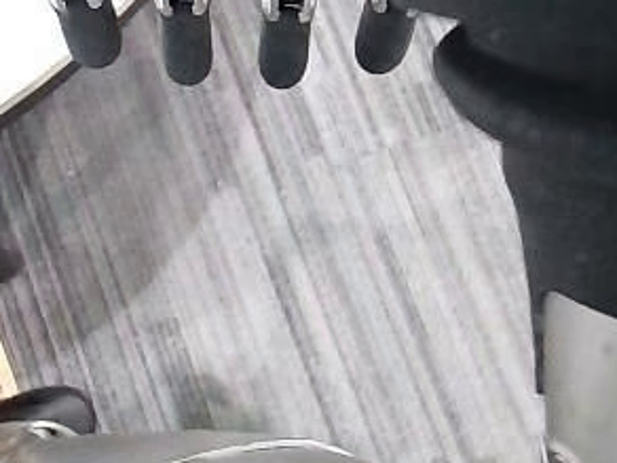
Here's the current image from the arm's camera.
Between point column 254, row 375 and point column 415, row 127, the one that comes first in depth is point column 254, row 375.
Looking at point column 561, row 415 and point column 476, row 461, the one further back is point column 476, row 461.
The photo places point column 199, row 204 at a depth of 0.590 meters.
